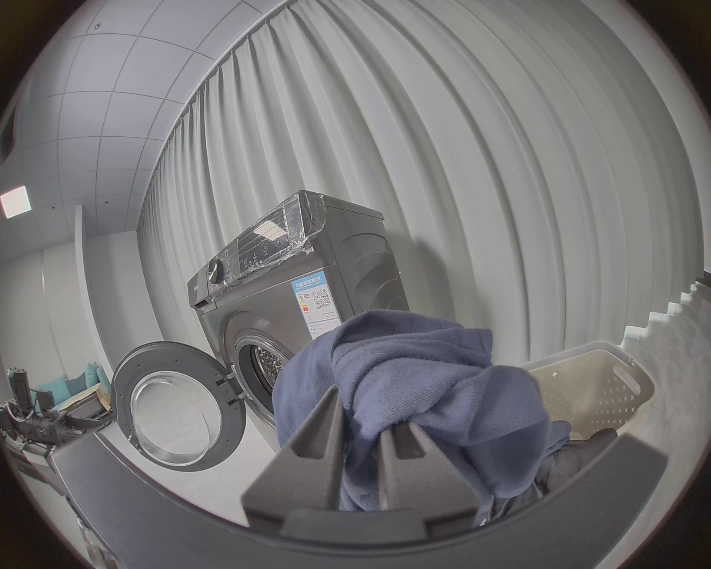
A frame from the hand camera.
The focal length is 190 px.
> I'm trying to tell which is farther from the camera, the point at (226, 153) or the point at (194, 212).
the point at (194, 212)
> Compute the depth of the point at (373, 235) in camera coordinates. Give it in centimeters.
around 49 centimetres
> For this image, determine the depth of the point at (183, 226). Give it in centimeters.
around 138 centimetres
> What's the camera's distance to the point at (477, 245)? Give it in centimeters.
around 67 centimetres
